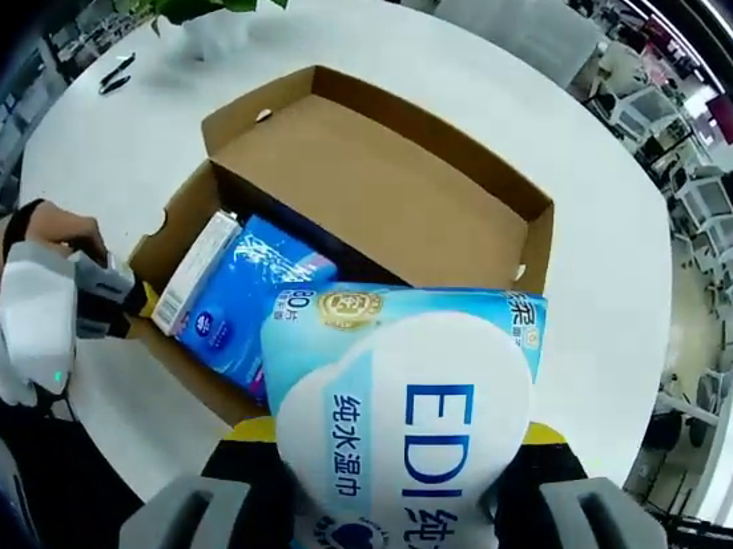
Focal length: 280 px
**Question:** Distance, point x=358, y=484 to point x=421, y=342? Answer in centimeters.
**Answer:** 4.5cm

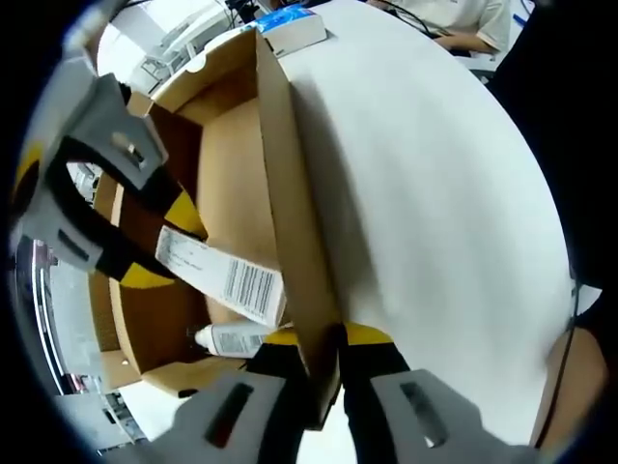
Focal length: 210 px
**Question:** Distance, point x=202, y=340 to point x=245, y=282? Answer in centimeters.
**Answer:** 11.0cm

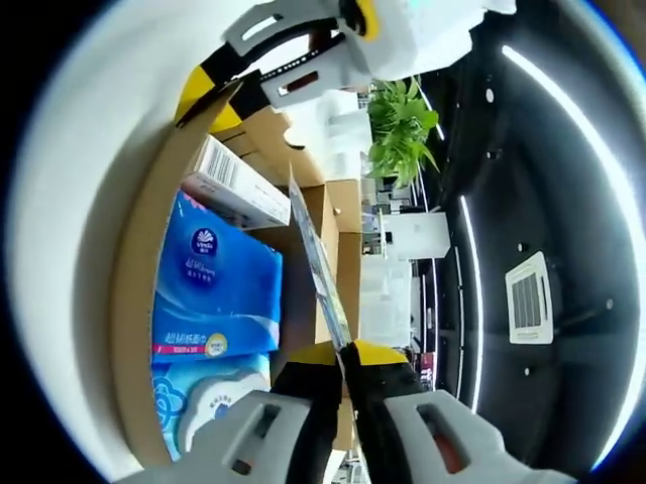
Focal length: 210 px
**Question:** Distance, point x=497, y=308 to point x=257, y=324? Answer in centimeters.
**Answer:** 370.4cm

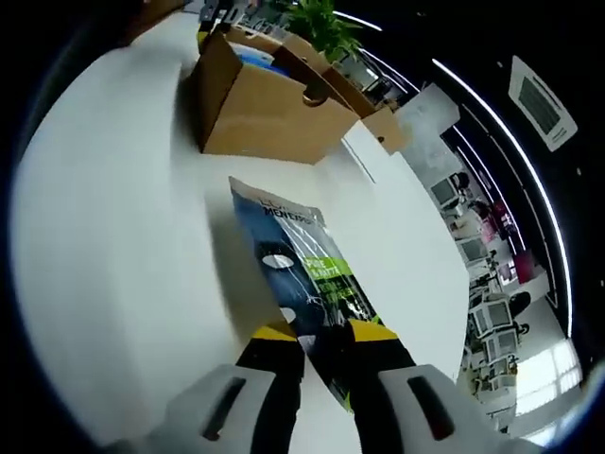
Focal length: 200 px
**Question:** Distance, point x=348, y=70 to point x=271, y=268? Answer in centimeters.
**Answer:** 638.5cm

